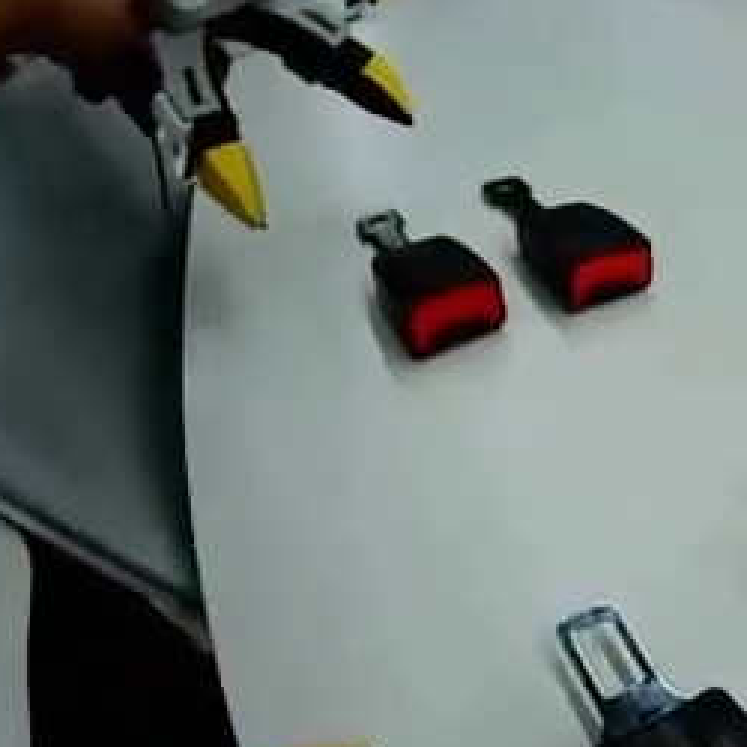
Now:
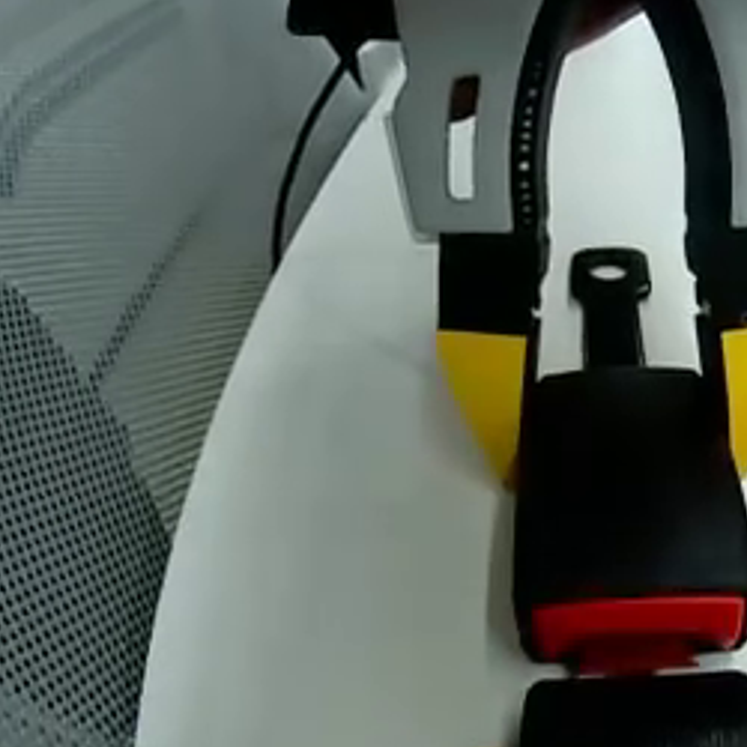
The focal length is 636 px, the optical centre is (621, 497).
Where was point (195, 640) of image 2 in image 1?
[213, 444]
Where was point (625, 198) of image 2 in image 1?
[384, 198]
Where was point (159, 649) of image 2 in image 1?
[191, 459]
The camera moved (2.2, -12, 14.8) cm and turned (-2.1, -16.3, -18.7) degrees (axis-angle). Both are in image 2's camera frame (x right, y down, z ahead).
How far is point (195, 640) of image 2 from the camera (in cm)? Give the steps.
Same point in image 1: (213, 444)
Lens distortion: too large to triangulate
Estimated depth ≈ 14.1 cm
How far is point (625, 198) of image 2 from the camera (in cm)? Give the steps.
Same point in image 1: (384, 198)
Lens distortion: too large to triangulate
Estimated depth ≈ 25.7 cm
